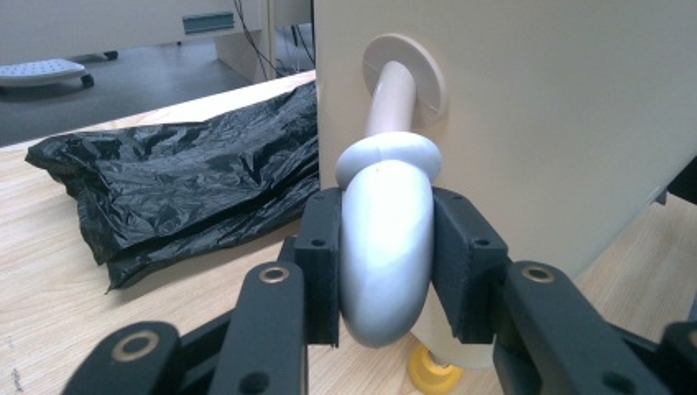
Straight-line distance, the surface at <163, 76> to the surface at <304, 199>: 189.4 cm.
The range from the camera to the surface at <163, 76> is 186.6 cm.
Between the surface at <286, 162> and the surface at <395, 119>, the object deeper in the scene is the surface at <286, 162>.
